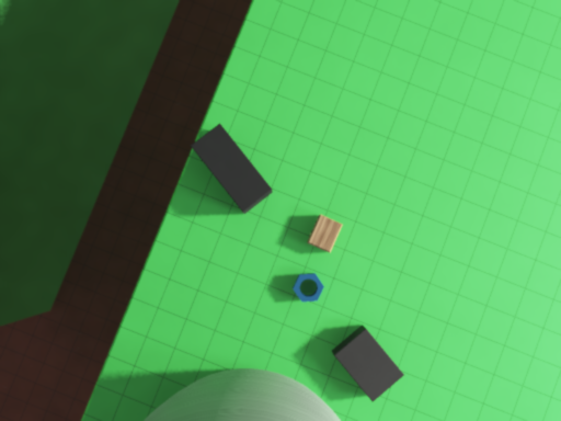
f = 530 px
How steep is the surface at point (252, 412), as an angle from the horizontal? 90°
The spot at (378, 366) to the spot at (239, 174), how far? 0.217 metres
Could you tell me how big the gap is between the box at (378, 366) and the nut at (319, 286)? 0.047 metres
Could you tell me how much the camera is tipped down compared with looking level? 87°
